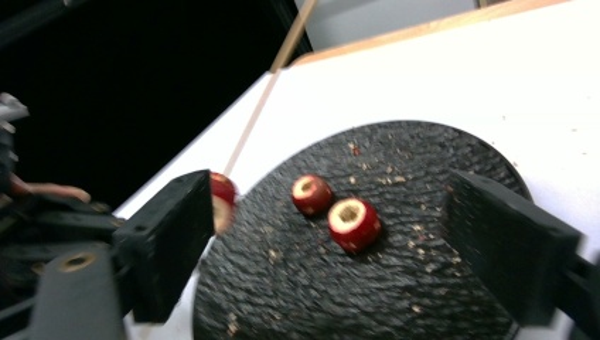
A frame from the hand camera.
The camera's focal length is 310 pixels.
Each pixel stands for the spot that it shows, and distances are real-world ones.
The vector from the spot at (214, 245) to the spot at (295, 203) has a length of 2.9 inches.
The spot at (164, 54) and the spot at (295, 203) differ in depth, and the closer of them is the spot at (295, 203).
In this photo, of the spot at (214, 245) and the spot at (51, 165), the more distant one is the spot at (51, 165).
